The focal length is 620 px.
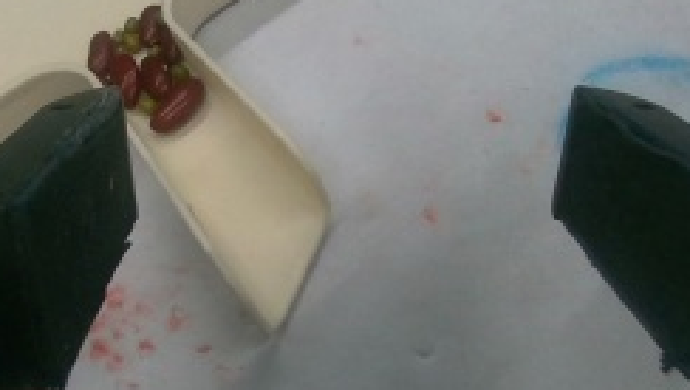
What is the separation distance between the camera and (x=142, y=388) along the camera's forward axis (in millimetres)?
127

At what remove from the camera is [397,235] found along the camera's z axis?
5.29 inches

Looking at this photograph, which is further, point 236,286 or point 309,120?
point 309,120

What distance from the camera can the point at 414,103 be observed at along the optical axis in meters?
0.15

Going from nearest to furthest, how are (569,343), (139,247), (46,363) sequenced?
(46,363) < (569,343) < (139,247)

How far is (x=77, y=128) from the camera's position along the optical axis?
0.09 meters

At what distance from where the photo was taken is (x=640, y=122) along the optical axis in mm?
90

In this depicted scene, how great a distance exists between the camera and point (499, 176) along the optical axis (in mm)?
137

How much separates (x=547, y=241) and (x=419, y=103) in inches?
1.74

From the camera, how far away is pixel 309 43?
162 millimetres

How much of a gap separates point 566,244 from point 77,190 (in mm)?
95

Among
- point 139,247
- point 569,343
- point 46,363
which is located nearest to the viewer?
point 46,363

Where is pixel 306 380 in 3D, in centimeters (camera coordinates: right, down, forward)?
(-0.8, 3.7, 12.3)

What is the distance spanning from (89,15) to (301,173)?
9.2 cm

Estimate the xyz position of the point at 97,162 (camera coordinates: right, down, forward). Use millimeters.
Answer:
(-37, -5, 90)

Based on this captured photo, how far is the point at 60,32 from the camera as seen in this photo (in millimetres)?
178

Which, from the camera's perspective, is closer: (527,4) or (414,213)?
(414,213)

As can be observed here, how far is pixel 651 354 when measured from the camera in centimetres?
11.7

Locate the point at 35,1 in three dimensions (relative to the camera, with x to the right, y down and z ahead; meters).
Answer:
(-0.098, -0.061, 0.186)

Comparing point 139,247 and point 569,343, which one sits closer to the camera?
point 569,343

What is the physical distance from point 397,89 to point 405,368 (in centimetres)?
6.7

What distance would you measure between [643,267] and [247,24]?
0.12 metres

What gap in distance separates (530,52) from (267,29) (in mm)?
69
